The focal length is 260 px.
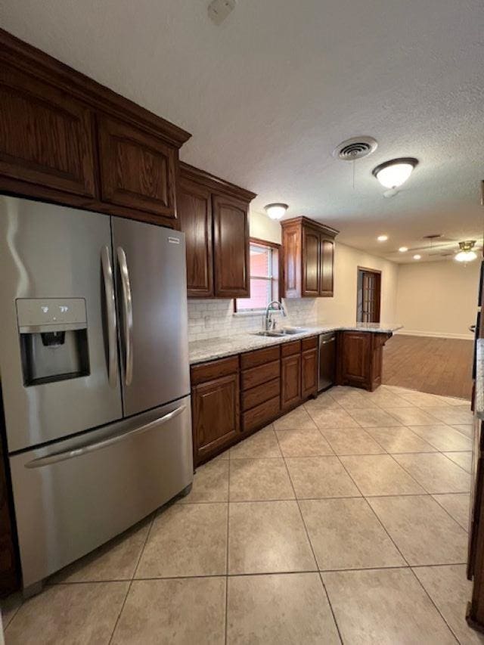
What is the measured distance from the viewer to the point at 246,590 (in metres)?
1.21

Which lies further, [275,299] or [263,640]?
[275,299]

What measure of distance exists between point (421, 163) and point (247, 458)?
292cm

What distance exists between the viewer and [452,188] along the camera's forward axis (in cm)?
273

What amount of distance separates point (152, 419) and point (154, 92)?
1809 mm

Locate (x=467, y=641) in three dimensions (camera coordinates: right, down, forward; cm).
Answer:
(88, 124, 102)

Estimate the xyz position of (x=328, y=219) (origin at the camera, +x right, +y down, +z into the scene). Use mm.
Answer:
(1245, -1479, 3756)

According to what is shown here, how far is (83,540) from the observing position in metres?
1.29

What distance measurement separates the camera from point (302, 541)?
146 cm

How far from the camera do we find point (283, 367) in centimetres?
287

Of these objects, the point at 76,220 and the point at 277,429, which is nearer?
the point at 76,220

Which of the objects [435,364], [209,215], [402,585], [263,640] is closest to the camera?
[263,640]

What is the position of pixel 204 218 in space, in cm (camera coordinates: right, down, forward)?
(-33, -92, 232)

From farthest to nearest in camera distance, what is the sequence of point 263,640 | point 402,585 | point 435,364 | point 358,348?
point 435,364 → point 358,348 → point 402,585 → point 263,640

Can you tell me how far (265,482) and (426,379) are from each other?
3.73 meters

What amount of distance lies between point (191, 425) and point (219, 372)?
460 millimetres

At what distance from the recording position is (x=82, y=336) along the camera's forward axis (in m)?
1.28

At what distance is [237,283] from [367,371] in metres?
2.38

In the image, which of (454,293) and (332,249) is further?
(454,293)

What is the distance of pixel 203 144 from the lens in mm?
1887

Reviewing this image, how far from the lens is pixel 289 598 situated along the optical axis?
1179 mm

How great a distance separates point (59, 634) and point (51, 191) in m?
1.88

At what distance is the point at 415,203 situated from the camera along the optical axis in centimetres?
317
